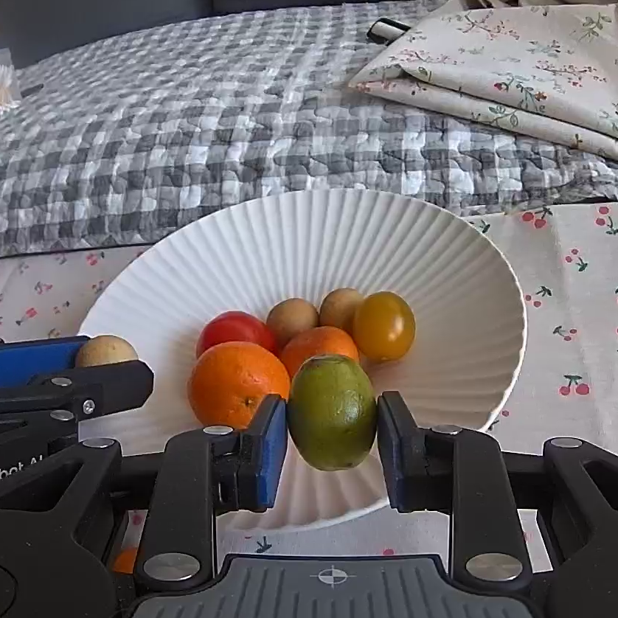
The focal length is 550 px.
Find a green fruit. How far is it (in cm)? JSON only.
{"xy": [331, 411], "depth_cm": 12.9}
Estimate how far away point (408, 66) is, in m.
0.363
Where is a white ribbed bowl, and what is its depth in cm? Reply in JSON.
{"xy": [253, 254], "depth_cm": 31.5}
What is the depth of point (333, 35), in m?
0.601
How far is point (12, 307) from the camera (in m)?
0.361
